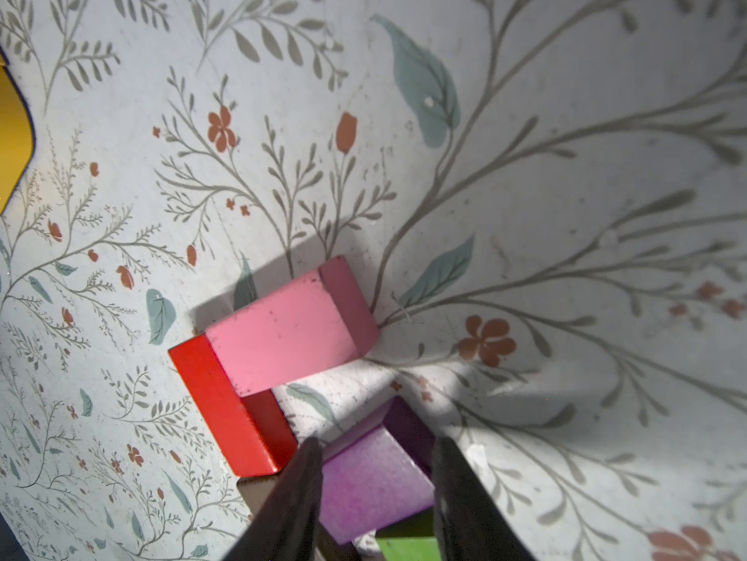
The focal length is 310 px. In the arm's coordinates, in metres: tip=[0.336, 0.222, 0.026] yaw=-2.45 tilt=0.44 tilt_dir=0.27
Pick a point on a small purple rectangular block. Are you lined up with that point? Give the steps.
Small purple rectangular block: pixel (374, 490)
Spot straight below the gripper: (389, 444)
Gap right in the picture ≈ -0.005 m
Gap up in the picture ≈ -0.020 m
Picture right, in the arm's axes = (cos(yaw), sin(yaw)) = (cos(-2.45), sin(-2.45)) = (-0.770, -0.638)
Picture up, in the arm's axes = (-sin(yaw), cos(yaw)) = (0.638, -0.770)
Move = gap right × picture right + gap up × picture up = -0.005 × (-0.770, -0.638) + (-0.020) × (0.638, -0.770) = (-0.009, 0.019) m
Target = tip + move = (0.336, 0.222) + (-0.009, 0.019) = (0.327, 0.241) m
Length of the move = √((-0.009)² + 0.019²) = 0.021 m
Lined up (within 0.02 m)? 0.021 ≥ 0.02, so no
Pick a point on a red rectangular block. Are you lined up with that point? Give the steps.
Red rectangular block: pixel (222, 404)
Spot straight below the gripper: (389, 444)
Gap right in the picture ≈ -0.071 m
Gap up in the picture ≈ -0.007 m, ignoring height (the point only appears above the landing spot because of the viewpoint)
Picture right, in the arm's axes = (cos(yaw), sin(yaw)) = (cos(-2.45), sin(-2.45)) = (-0.770, -0.638)
Picture up, in the arm's axes = (-sin(yaw), cos(yaw)) = (0.638, -0.770)
Move = gap right × picture right + gap up × picture up = -0.071 × (-0.770, -0.638) + (-0.007) × (0.638, -0.770) = (0.050, 0.051) m
Target = tip + move = (0.336, 0.222) + (0.050, 0.051) = (0.386, 0.273) m
Length of the move = √(0.050² + 0.051²) = 0.071 m
Lined up (within 0.02 m)? 0.071 ≥ 0.02, so no
